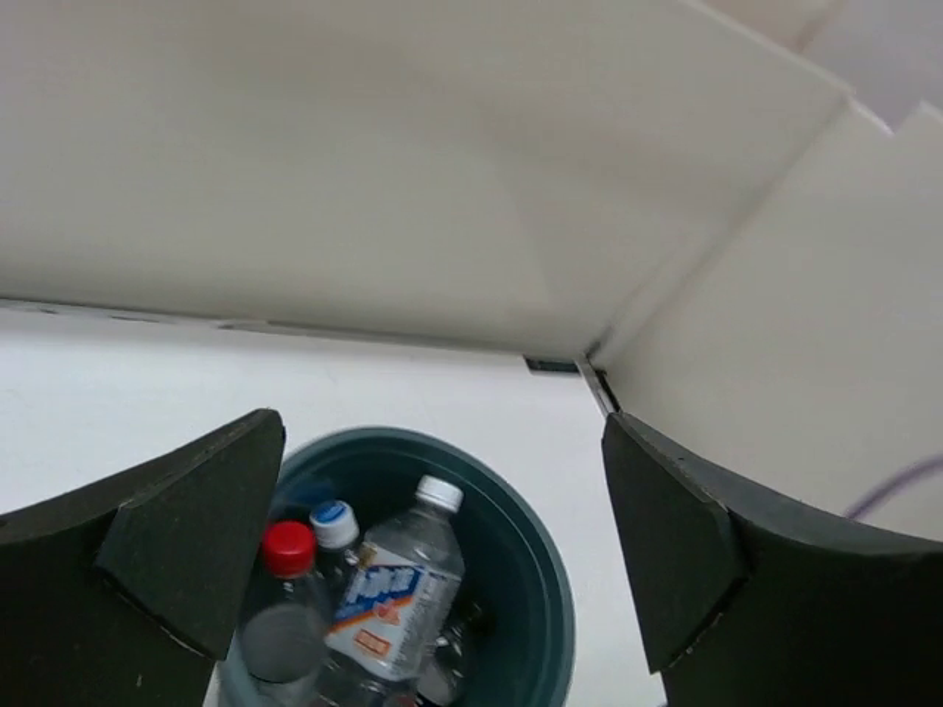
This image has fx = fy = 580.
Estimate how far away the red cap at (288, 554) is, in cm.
35.0
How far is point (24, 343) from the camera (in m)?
0.604
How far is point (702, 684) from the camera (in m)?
0.089
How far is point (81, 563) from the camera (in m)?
0.073
